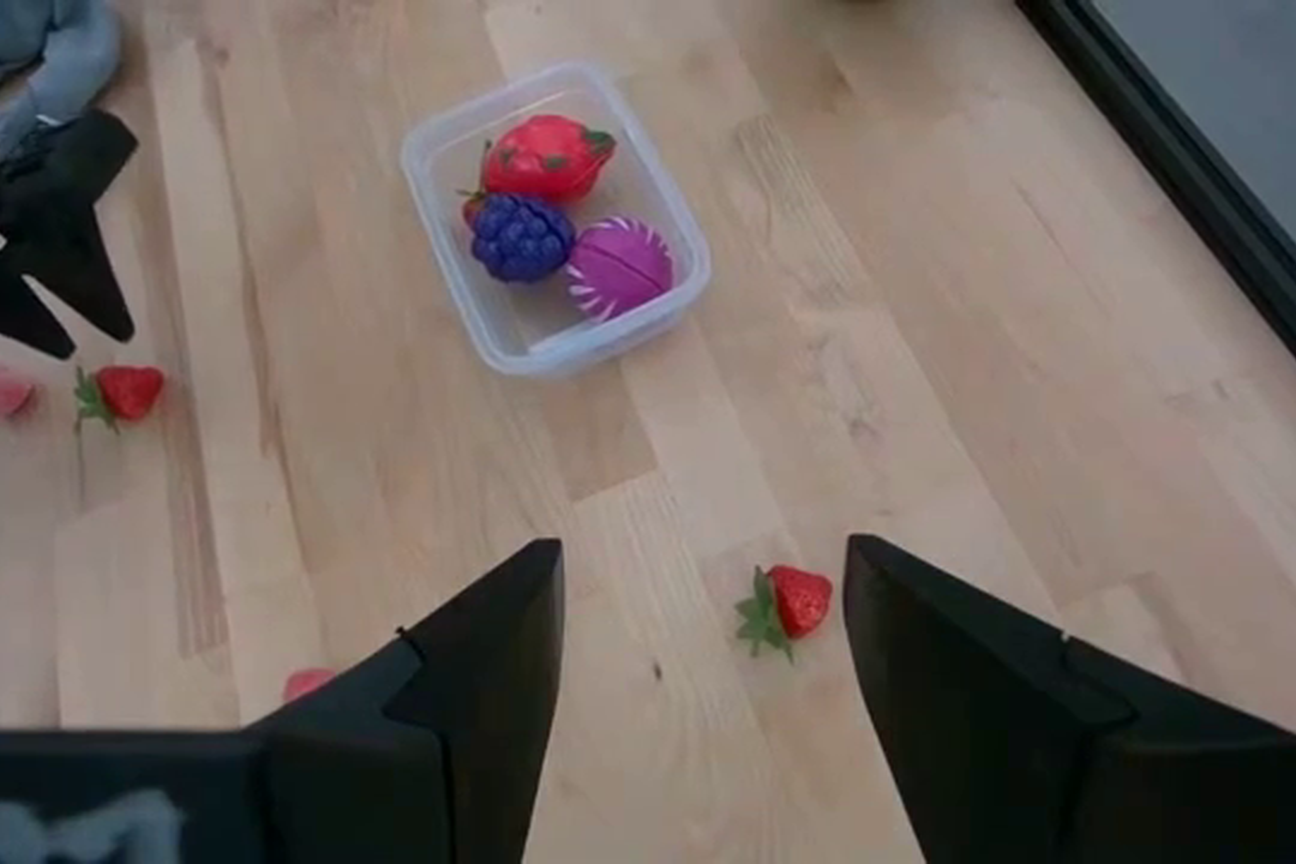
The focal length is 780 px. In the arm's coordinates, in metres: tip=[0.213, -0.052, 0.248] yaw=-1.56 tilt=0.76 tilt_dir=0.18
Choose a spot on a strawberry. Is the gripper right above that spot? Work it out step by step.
Strawberry: pixel (786, 608)
Where the gripper would land: (747, 699)
Gap right in the image ≈ 0.019 m
Gap up in the image ≈ 0.036 m
Image right, in the arm's axes = (cos(yaw), sin(yaw)) = (cos(-1.56), sin(-1.56)) = (0.011, -1.000)
Image up, in the arm's axes = (-sin(yaw), cos(yaw)) = (1.000, 0.011)
Move = gap right * image right + gap up * image up = 0.019 * (0.011, -1.000) + 0.036 * (1.000, 0.011) = (0.036, -0.019) m
New position = tip + move = (0.213, -0.052) + (0.036, -0.019) = (0.249, -0.071) m
Length of the move = sqrt(0.036^2 + (-0.019)^2) = 0.041 m
Lined up (within 0.02 m)? 0.041 >= 0.02, so no
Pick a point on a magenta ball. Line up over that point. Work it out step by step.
Magenta ball: pixel (620, 255)
Where the gripper would land: (747, 699)
Gap right in the image ≈ -0.048 m
Gap up in the image ≈ 0.205 m
Image right, in the arm's axes = (cos(yaw), sin(yaw)) = (cos(-1.56), sin(-1.56)) = (0.011, -1.000)
Image up, in the arm's axes = (-sin(yaw), cos(yaw)) = (1.000, 0.011)
Move = gap right * image right + gap up * image up = -0.048 * (0.011, -1.000) + 0.205 * (1.000, 0.011) = (0.204, 0.050) m
New position = tip + move = (0.213, -0.052) + (0.204, 0.050) = (0.417, -0.002) m
Length of the move = sqrt(0.204^2 + 0.050^2) = 0.210 m
Lined up before the move (within 0.02 m)? 0.210 >= 0.02, so no
